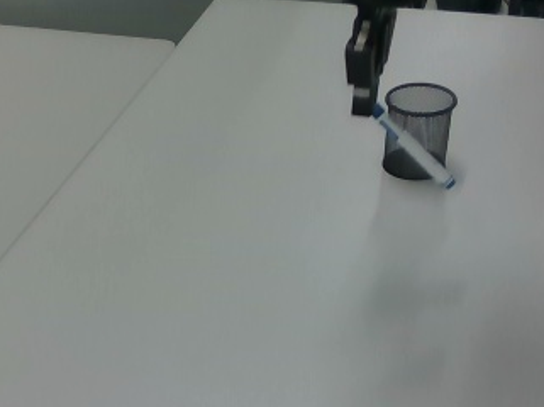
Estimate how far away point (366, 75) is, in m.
1.062
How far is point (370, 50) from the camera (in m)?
1.033
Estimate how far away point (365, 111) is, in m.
1.111
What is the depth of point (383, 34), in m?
1.063
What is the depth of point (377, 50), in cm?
107.3
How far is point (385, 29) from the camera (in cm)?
106.1
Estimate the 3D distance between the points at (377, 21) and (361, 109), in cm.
10.5
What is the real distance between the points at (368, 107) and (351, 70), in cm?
6.6
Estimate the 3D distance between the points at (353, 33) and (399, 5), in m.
0.057
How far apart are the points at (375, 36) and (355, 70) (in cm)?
3.9
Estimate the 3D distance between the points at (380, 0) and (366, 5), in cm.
1.4
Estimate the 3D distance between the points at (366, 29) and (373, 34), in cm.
0.9
